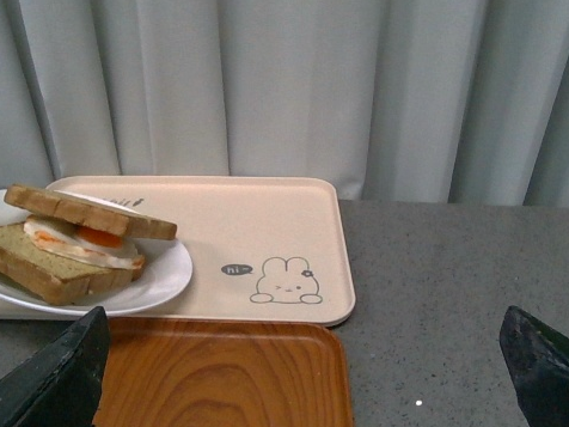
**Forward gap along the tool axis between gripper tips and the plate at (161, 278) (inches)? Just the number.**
11.7

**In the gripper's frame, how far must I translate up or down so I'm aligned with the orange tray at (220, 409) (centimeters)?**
down 23.3

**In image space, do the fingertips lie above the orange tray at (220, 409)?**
yes

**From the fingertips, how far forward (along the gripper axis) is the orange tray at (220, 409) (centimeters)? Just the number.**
15.4

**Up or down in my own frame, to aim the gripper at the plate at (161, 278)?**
down

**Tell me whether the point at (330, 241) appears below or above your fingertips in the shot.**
above

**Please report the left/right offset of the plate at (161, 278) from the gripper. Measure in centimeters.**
left 10.2

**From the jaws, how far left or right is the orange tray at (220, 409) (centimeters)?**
left 3.5

